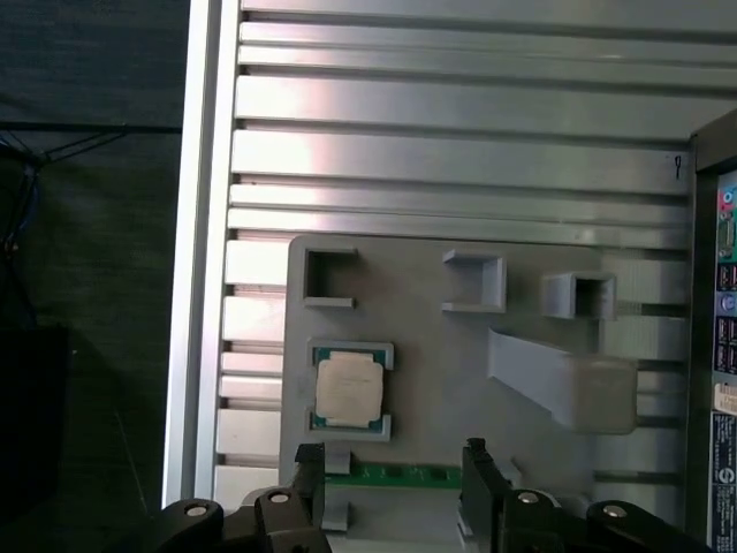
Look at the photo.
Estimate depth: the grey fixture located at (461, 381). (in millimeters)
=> 315
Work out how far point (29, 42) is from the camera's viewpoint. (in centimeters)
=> 121.7
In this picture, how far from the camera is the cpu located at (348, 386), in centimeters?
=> 30.0
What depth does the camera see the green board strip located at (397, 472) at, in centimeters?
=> 30.2
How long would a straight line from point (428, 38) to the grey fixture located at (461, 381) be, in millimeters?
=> 247
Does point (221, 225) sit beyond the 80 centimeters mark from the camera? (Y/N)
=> N
